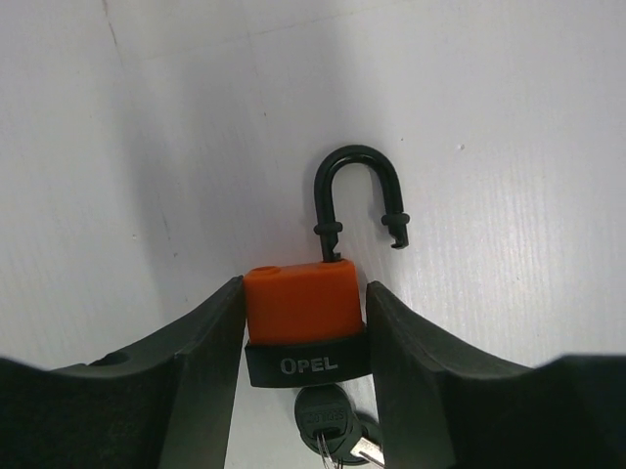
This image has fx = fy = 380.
Tell me the distance between the camera and pixel (x=196, y=147). Report lengths in meters. Answer: Pixel (x=196, y=147) sits about 0.143 m away.
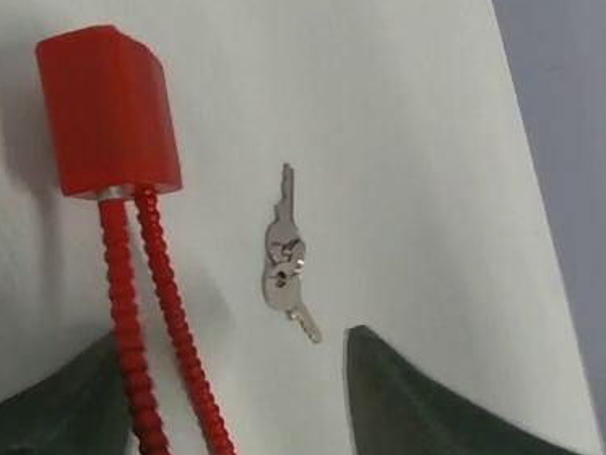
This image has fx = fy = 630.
Tell me the distance between the camera and pixel (x=341, y=246). Report lengths in meters. Answer: Pixel (x=341, y=246) sits about 0.213 m away.
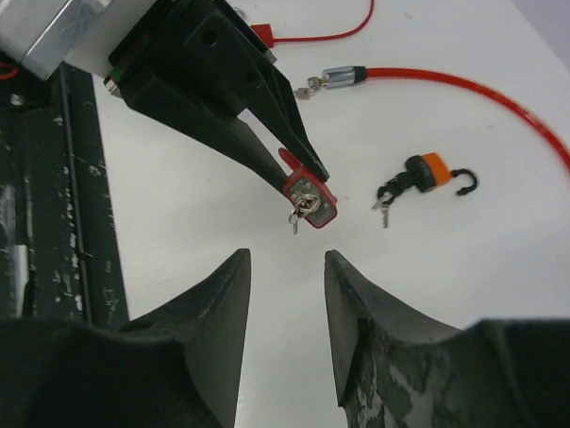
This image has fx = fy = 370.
Tell me the distance between the camera and pixel (x=266, y=361). Report lengths in meters. Answer: Pixel (x=266, y=361) sits about 0.365 m away.
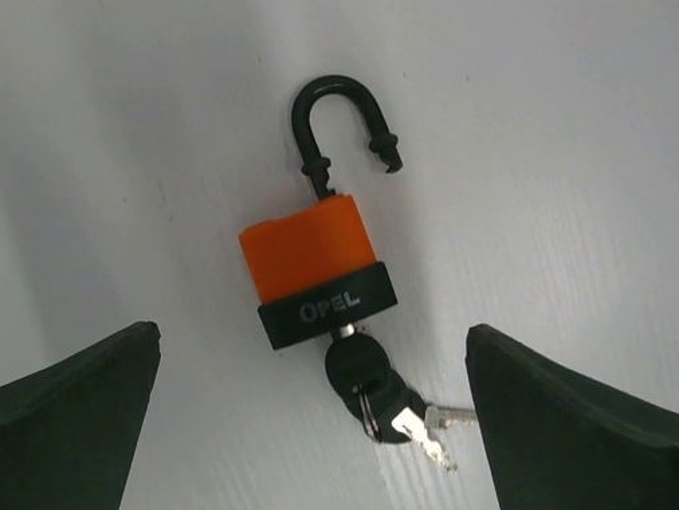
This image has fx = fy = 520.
Tell me the distance between the camera and pixel (x=532, y=10). Report lengths in meters. Answer: Pixel (x=532, y=10) sits about 0.193 m away.
